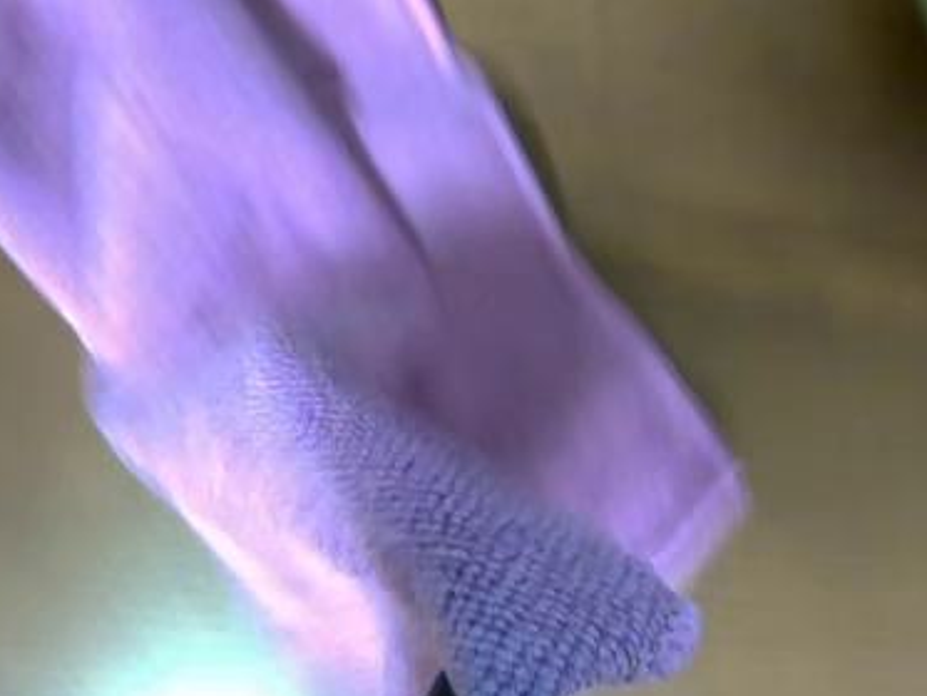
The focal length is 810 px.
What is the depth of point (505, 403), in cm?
22.3
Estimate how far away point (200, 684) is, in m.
0.220
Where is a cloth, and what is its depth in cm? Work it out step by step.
Location: (232, 160)
Opposite edges: (115, 443), (528, 171)
Size in the image = √((528 - 115)² + (443 - 171)²) = 495 px
True size ≈ 13.8 cm
Distance from the camera = focal length × true size / size in the image = 810 × 13.8 / 495 = 22.6 cm
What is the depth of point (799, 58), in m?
0.234
